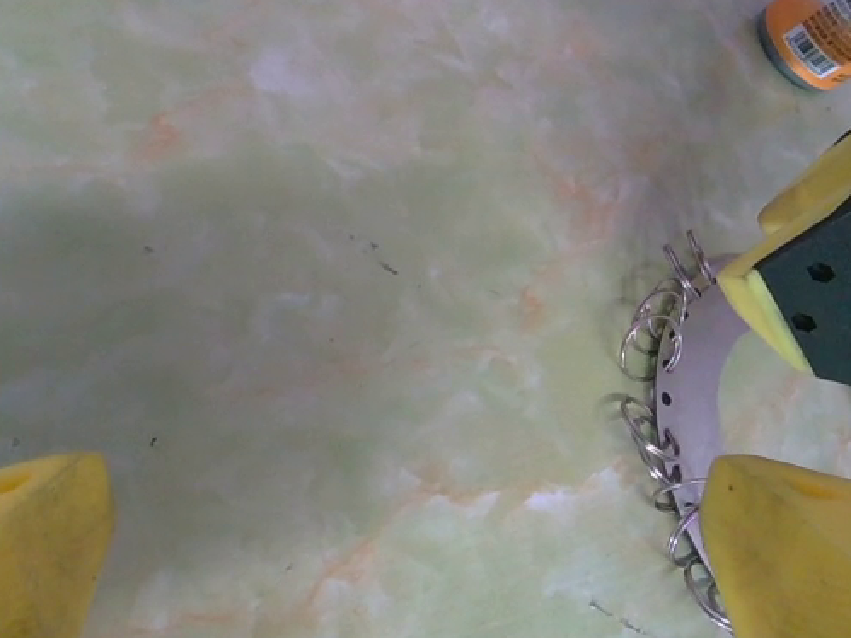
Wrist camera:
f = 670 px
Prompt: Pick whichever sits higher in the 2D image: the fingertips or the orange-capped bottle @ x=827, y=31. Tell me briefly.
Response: In the 2D image, the orange-capped bottle @ x=827, y=31 appears higher than the fingertips.

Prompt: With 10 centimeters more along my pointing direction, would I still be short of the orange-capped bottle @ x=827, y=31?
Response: yes

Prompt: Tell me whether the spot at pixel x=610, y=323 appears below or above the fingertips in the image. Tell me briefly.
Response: In the image, the spot at pixel x=610, y=323 is above the fingertips.

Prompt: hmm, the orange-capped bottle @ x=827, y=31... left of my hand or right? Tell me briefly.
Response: Relative to the end effector, the orange-capped bottle @ x=827, y=31 falls on the right.

